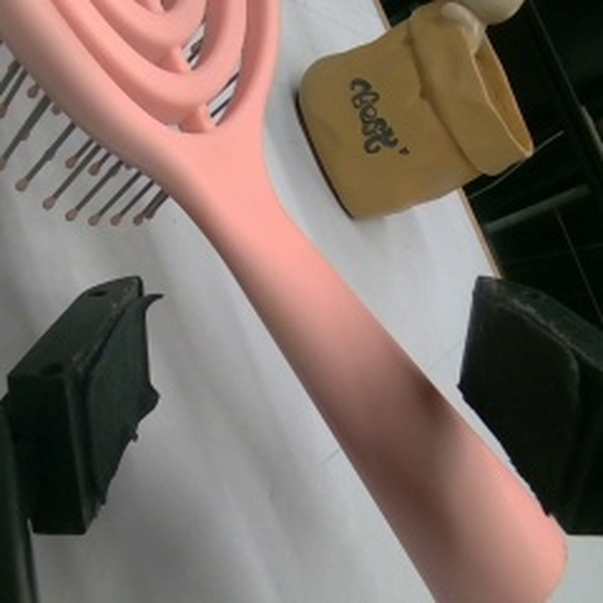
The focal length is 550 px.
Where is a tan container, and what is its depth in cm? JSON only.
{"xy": [410, 109], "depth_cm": 21.9}
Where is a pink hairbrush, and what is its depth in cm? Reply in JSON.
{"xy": [139, 89], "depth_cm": 8.1}
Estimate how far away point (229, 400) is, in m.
0.155
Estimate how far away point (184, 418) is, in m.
0.141
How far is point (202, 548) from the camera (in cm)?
13.1
